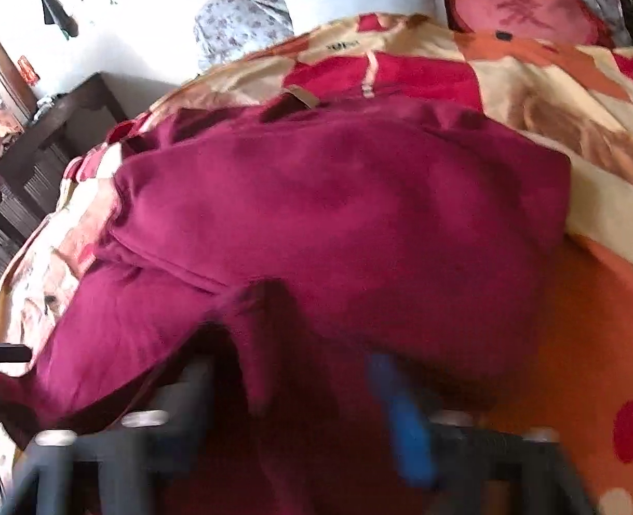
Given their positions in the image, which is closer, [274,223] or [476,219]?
[476,219]

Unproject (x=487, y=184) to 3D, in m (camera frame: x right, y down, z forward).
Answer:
(0.090, -0.039, 0.148)

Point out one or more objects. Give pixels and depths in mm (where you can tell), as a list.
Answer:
- red heart cushion [523,10]
- garment [341,218]: 166 mm
- dark wooden table [71,124]: 1631 mm

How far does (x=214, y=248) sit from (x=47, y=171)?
256.4 centimetres

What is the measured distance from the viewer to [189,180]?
228mm

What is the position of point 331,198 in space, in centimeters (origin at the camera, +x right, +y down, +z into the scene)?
(0.8, -3.2, 17.4)

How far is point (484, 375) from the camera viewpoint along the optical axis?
11.5cm

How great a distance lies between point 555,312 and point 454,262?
71mm

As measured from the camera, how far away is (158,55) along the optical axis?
1232mm

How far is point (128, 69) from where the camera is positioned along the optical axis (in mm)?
1315

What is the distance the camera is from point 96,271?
10.66 inches

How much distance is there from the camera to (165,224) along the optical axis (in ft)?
0.757

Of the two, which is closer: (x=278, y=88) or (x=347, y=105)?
(x=347, y=105)

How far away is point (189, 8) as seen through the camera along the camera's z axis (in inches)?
39.38

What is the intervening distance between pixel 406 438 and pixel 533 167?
16.0 centimetres

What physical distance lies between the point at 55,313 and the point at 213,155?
0.883 feet

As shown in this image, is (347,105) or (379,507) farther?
(347,105)

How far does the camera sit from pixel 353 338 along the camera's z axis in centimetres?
13.4
